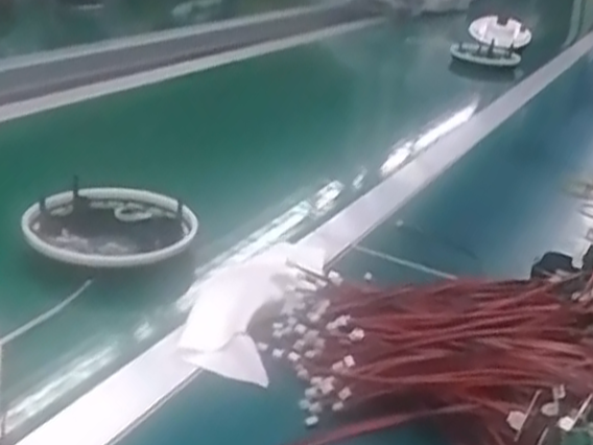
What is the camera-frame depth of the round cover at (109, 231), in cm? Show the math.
Edge pixels: (21, 227), (197, 227)
Real span across the line of sight ≈ 14.4 cm
Apparent span = 197 - 21 = 176 px
Focal length ≈ 800 px
Distance from the camera = focal length * real span / apparent span = 800 * 14.4 / 176 = 65.5 cm
